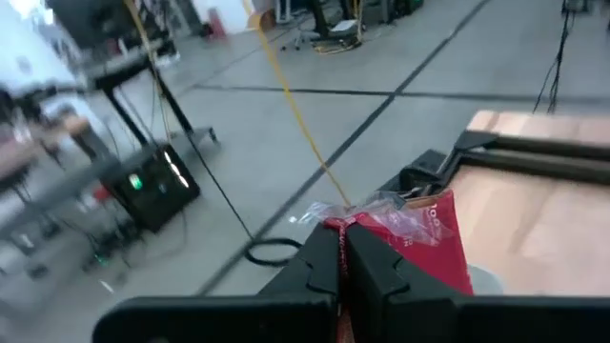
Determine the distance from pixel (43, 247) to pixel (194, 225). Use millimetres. around 1286 millimetres
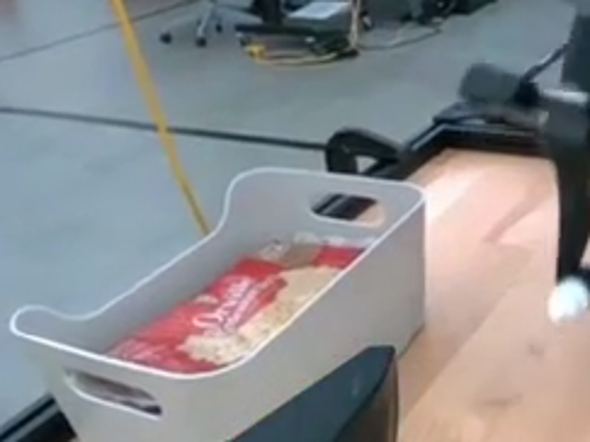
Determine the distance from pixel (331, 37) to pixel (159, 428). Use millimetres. around 4275 millimetres
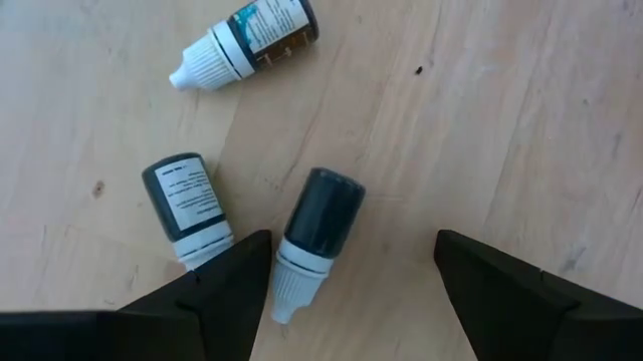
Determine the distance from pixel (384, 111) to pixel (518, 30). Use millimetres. around 52 millimetres
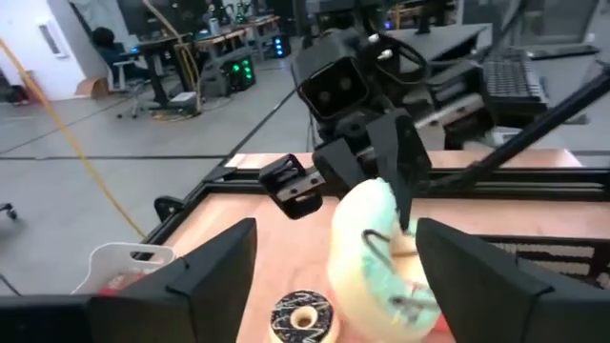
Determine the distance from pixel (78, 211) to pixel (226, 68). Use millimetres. around 2944 millimetres
